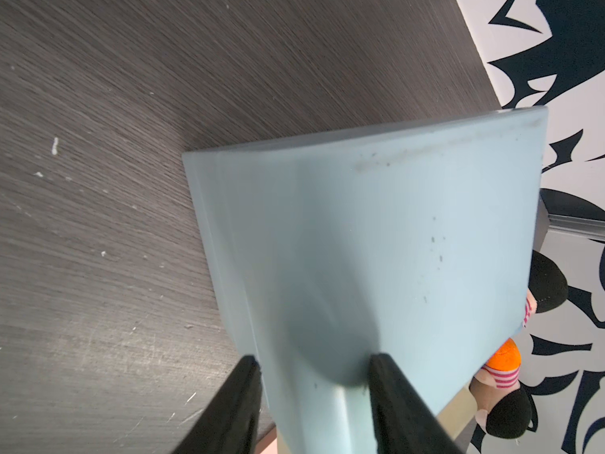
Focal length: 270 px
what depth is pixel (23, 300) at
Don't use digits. Seventeen centimetres.
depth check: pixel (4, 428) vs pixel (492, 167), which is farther Pixel (4, 428).
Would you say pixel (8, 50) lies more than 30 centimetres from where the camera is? No.
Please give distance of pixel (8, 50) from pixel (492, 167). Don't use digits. Twenty-five centimetres.
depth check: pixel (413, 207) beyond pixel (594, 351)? No.
